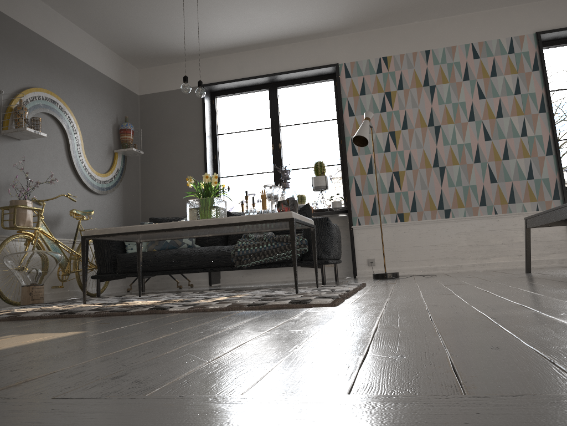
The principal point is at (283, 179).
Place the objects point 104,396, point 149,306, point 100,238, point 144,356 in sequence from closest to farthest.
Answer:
point 104,396 → point 144,356 → point 149,306 → point 100,238

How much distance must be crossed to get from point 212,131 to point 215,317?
4.83m

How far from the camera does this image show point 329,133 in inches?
1497

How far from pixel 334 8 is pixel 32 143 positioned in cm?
347

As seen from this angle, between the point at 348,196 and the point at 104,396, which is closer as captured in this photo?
the point at 104,396

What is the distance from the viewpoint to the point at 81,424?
2.09 feet

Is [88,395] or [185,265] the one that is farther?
[185,265]

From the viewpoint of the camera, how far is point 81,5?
5.13m

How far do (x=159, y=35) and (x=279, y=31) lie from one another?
145 centimetres

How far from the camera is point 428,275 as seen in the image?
15.9ft

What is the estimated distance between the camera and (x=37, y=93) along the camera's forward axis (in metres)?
4.76

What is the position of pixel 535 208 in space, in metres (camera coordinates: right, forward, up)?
(2.74, 5.33, -0.32)

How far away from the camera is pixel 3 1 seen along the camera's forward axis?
4.49m

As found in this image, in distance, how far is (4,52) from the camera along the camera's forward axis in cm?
445

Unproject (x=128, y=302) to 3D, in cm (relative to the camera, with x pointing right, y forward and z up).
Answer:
(-99, 315, -79)

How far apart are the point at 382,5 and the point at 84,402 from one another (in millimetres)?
5494

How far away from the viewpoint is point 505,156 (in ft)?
18.0

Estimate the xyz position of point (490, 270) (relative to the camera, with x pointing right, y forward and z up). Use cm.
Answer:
(222, 526, -97)

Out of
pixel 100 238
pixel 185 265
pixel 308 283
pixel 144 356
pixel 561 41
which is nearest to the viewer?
pixel 144 356

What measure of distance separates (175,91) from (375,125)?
8.90ft

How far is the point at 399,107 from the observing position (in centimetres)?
586

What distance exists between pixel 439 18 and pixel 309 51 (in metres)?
1.62

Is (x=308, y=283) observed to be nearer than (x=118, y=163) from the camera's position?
Yes
